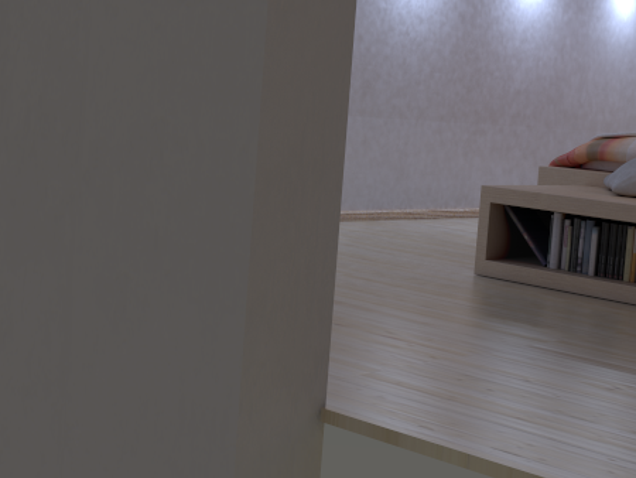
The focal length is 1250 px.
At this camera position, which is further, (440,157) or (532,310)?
(440,157)

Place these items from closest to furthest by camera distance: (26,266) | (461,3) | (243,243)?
(243,243), (26,266), (461,3)

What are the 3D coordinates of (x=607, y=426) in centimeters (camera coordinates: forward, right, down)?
(231, 53, 34)

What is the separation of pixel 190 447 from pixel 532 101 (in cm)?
475

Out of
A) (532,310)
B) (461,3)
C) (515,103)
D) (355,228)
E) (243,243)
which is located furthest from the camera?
(515,103)

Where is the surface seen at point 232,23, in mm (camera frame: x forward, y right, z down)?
(2141, -146, -370)

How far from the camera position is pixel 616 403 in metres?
2.50

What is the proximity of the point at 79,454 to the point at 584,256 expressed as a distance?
81.2 inches

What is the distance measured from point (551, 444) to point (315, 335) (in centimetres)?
46

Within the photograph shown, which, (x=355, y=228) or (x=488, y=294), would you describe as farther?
(x=355, y=228)

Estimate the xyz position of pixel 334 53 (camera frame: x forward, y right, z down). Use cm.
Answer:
(221, 3, -33)

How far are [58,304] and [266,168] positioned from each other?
637mm

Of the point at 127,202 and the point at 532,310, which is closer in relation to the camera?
the point at 127,202

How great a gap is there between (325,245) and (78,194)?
54cm

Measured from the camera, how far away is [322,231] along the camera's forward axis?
88.4 inches

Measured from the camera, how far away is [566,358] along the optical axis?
292 centimetres

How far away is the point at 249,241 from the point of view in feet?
6.97

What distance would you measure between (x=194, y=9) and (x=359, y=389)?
31.6 inches

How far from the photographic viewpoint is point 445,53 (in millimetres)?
6092

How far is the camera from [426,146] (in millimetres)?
6078

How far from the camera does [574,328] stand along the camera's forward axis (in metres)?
3.32

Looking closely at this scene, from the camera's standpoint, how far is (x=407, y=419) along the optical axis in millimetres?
2264

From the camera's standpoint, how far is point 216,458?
7.22ft
